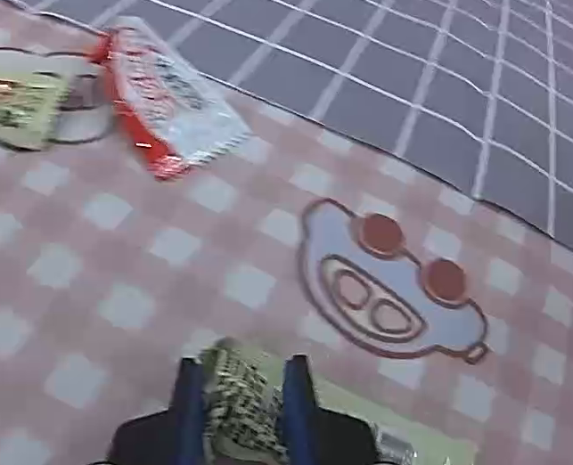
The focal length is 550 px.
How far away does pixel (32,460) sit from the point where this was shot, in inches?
4.2 in from the camera.
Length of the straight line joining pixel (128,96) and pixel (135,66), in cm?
They're about 1.3 cm apart.
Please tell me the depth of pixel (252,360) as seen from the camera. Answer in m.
Maybe 0.124 m.
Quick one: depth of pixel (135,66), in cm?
17.4 cm from the camera.
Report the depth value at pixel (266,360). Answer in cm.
12.6 cm.
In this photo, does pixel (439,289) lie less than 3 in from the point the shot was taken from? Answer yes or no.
no
